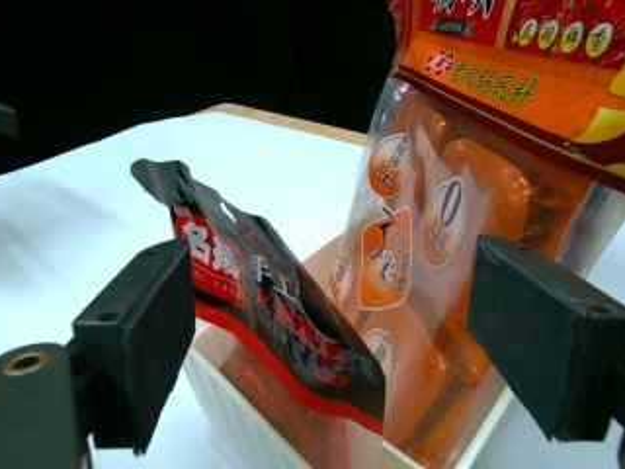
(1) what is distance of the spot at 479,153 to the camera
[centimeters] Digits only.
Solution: 15.9
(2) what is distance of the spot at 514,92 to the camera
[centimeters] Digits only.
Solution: 15.0
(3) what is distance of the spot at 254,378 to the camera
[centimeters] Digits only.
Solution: 15.7
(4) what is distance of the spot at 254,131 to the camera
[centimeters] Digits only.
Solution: 61.1
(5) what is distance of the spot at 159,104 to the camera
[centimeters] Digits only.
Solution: 139.7
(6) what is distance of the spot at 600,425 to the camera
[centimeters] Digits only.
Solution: 7.1
